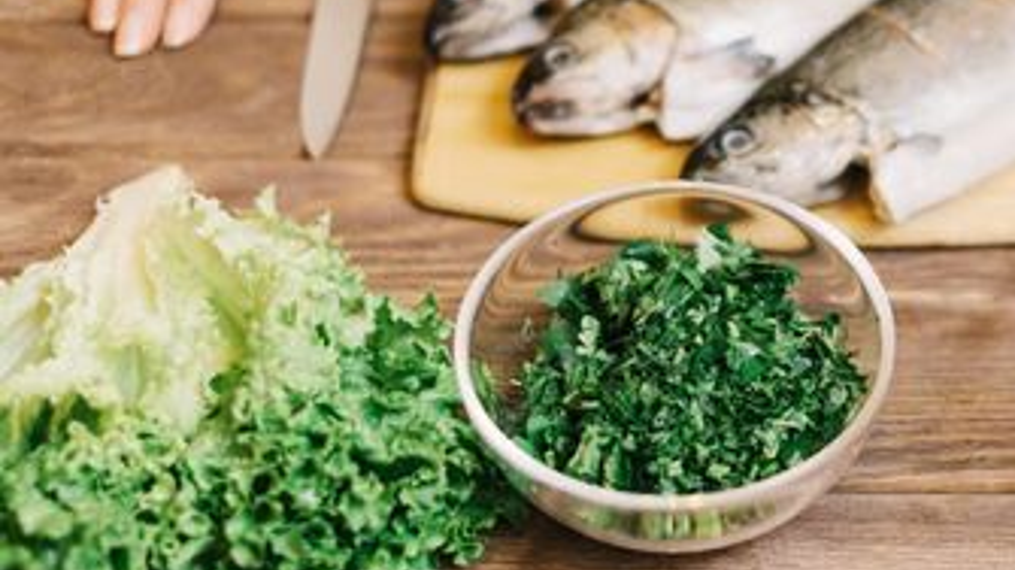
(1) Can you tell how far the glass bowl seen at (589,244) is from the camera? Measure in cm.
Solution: 100.0
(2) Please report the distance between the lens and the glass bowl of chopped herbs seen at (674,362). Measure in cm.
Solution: 91.1
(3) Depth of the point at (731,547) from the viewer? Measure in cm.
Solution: 92.9
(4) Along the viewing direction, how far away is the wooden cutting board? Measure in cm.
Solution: 103.1
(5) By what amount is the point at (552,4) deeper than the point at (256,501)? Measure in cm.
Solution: 22.3
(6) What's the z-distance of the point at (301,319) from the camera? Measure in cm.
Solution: 91.0
